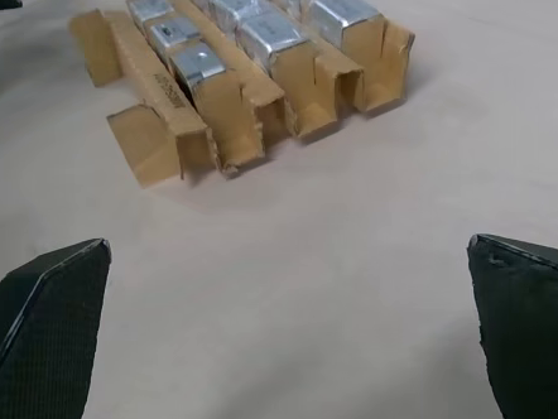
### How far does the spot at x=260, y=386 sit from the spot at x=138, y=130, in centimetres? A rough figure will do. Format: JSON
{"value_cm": 14}

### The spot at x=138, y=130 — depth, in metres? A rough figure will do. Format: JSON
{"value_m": 0.25}

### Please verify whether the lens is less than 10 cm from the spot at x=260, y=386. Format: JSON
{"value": false}

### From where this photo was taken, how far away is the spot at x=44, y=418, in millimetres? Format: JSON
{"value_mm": 65}

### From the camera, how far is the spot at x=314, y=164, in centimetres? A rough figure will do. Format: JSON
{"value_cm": 27}

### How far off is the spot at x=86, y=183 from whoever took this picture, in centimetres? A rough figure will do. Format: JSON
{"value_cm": 28}

